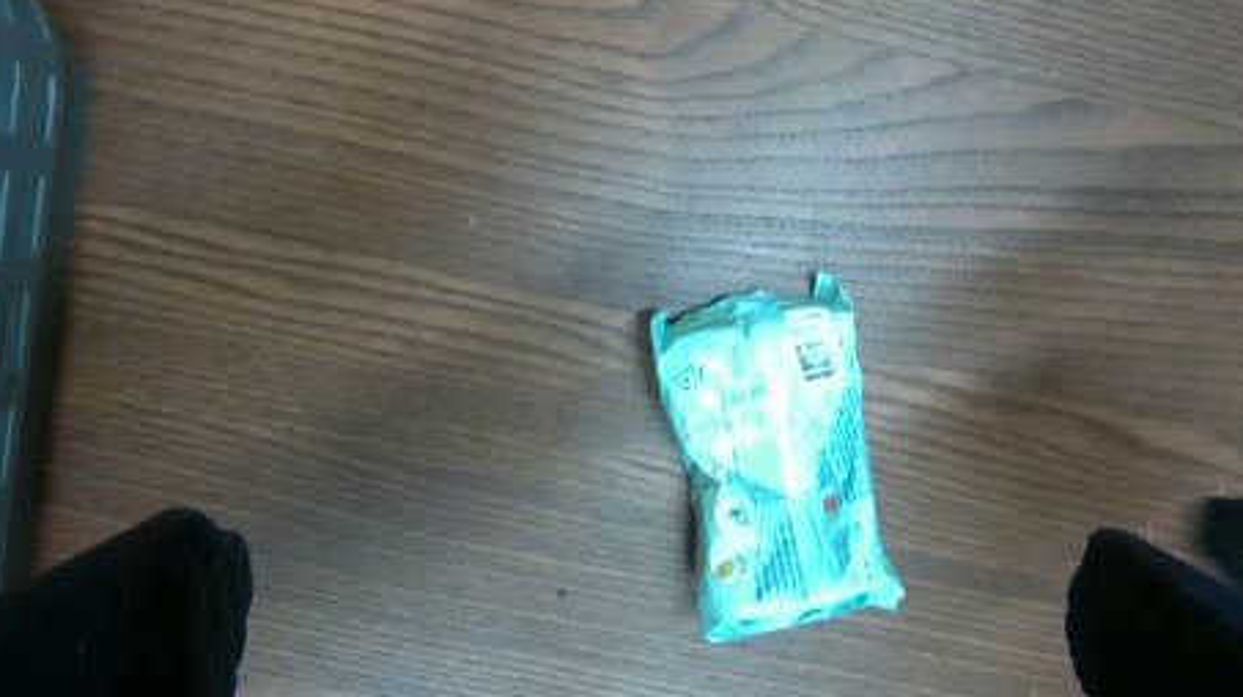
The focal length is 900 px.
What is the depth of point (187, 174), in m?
0.325
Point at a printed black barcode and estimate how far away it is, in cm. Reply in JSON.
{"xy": [805, 319], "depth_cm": 32.4}
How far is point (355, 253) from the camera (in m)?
0.331
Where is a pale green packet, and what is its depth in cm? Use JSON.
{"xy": [758, 352], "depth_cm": 31.9}
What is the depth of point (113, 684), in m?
0.079
